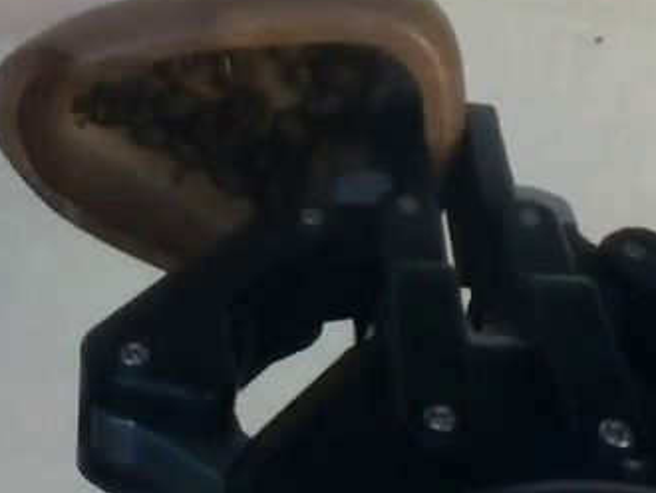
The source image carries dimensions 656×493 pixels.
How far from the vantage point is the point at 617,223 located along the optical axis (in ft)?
1.902

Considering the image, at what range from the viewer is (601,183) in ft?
1.841

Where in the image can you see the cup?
(223, 104)

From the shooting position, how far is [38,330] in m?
0.514

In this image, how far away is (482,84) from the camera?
1.663ft

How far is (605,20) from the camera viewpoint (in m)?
0.507

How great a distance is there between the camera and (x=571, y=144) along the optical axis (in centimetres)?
54.2

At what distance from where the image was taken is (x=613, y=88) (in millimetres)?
530

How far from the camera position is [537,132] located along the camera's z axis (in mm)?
532
